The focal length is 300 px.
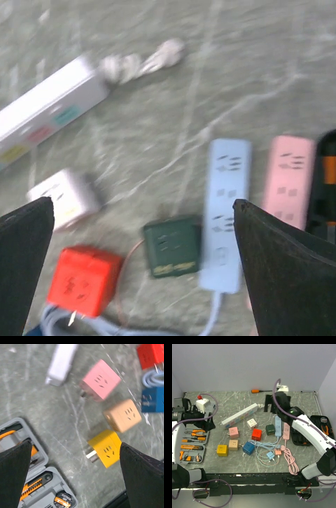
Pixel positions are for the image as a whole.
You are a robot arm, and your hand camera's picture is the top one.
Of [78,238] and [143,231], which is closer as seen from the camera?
[143,231]

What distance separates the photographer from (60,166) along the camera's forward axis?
40.2cm

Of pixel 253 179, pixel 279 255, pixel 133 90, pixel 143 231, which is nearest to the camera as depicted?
pixel 279 255

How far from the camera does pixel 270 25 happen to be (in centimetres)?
41.3

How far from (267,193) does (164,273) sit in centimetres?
14.8

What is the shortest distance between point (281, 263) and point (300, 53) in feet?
1.264

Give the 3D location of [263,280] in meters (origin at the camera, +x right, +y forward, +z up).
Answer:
(0.034, 0.108, -0.040)

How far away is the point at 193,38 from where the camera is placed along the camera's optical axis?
16.42 inches

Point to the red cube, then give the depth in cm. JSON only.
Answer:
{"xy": [86, 281], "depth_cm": 32.0}

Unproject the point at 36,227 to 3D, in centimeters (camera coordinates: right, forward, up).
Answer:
(-5.6, 12.6, -2.5)

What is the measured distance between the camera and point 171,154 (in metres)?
0.395

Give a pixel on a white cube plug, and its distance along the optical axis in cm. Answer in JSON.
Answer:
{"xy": [65, 197], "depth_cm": 33.6}

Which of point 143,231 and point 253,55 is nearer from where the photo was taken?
point 143,231

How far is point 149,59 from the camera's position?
382mm

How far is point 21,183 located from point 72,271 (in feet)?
0.503

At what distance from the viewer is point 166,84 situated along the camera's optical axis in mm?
410

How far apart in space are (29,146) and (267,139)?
0.308 m

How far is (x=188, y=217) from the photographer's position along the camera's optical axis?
0.328m

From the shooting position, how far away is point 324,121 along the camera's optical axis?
0.389 meters
